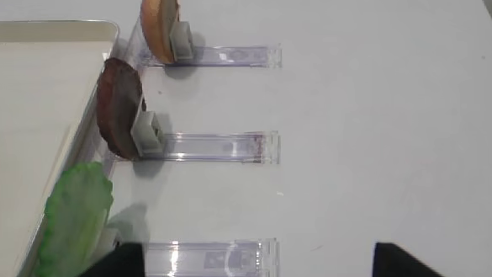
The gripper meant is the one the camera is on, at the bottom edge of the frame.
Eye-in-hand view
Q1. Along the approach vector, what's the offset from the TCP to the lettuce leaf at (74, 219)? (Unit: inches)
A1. 5.9 inches

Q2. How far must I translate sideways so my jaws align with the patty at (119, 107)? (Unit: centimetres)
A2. Left by 11.8 centimetres

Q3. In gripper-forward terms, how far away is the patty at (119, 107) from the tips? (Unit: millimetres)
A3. 251 millimetres

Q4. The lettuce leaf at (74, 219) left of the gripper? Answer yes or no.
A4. Yes

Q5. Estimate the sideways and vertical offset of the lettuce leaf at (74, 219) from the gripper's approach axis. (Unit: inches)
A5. Left by 4.9 inches / down by 2.3 inches

